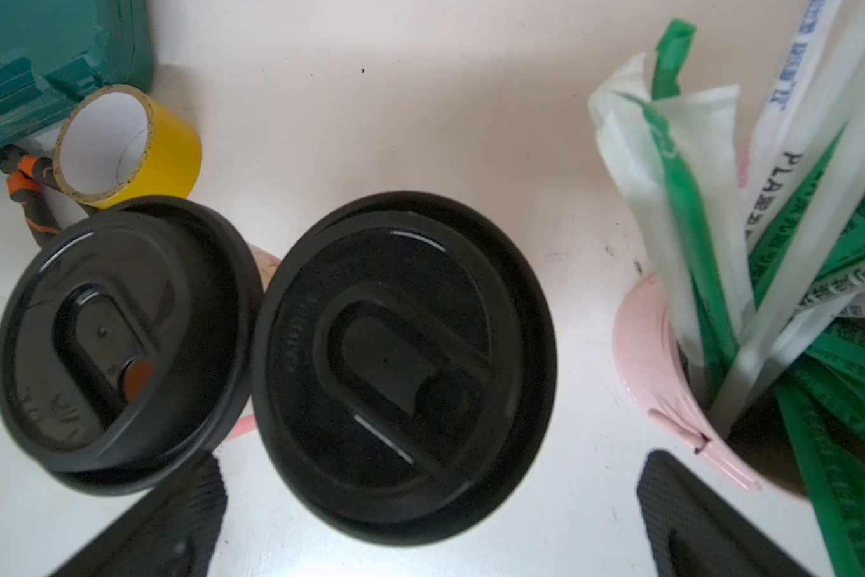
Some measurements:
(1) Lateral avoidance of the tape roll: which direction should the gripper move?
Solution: right
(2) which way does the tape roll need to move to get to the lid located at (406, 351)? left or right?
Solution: right
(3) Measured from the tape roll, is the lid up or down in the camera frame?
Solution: down
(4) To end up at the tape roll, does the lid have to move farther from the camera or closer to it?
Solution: farther
